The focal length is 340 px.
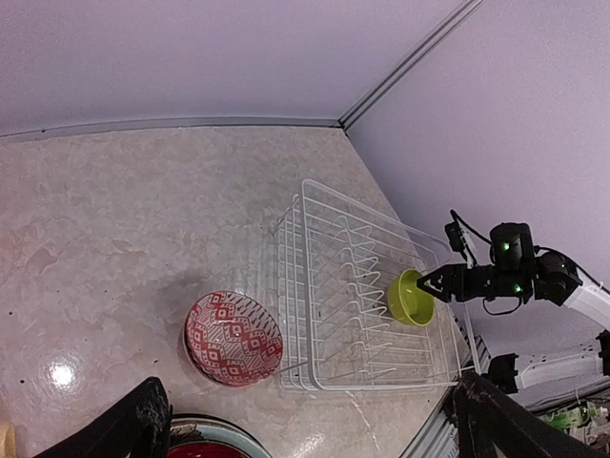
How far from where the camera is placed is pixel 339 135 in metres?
0.89

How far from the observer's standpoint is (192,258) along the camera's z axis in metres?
0.46

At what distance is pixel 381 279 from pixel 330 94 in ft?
1.54

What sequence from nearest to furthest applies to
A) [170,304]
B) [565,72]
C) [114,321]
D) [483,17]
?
[114,321]
[170,304]
[565,72]
[483,17]

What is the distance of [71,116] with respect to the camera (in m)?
0.43

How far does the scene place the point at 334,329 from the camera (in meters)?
0.55

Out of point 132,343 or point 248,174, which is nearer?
point 132,343

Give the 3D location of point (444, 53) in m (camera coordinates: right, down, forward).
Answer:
(0.359, -0.454, 0.739)

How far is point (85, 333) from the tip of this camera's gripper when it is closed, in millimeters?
348

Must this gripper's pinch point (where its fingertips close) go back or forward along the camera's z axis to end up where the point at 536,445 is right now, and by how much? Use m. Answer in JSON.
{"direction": "back", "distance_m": 0.044}

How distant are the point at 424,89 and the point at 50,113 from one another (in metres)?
0.84

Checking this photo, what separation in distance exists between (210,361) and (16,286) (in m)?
0.25

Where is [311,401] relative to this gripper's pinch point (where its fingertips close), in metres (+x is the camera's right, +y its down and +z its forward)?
(0.007, 0.201, 0.358)

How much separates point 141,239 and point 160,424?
0.38 m

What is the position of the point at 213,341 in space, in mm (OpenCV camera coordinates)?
(-112, 136, 386)

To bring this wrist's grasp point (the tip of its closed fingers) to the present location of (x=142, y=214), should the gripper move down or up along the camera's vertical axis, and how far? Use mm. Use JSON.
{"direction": "up", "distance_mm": 73}

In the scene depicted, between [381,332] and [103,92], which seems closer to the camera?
[103,92]

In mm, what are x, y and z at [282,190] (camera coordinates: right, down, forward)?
(-45, -75, 641)

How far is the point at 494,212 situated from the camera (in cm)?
74.7

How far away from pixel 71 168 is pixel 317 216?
1.489ft

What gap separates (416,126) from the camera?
84.1 centimetres

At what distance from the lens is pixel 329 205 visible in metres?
0.69

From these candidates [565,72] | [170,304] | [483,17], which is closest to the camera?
[170,304]

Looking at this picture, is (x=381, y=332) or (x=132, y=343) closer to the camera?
(x=132, y=343)

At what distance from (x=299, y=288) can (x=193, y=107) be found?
0.39 metres

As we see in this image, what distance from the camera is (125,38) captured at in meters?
0.37

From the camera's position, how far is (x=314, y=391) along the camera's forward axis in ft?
1.52
